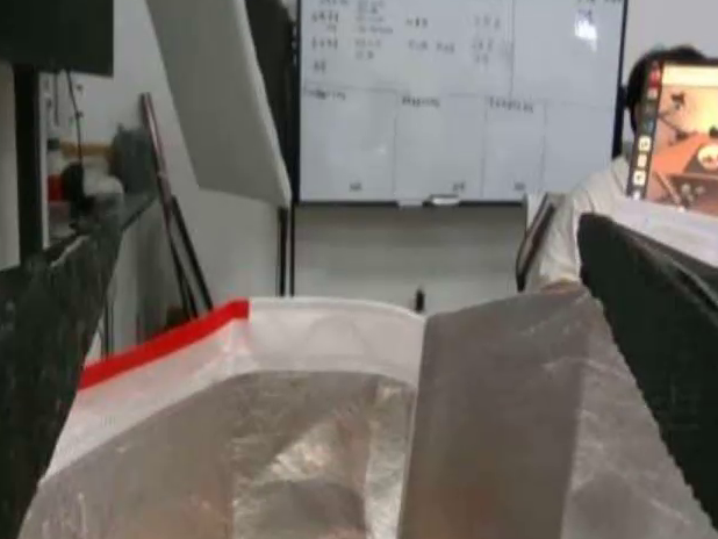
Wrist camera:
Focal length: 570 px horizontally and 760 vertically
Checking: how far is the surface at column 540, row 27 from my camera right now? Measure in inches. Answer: Roughly 110.8 inches.
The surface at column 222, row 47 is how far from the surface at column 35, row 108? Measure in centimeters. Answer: Roughly 53.0 centimeters.
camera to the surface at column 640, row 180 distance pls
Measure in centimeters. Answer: Roughly 121.9 centimeters.
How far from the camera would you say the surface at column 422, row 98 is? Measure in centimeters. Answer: Roughly 276.2 centimeters.
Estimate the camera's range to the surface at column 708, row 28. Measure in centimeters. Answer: Roughly 297.8 centimeters.
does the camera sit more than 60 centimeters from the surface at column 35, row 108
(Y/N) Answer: Y.
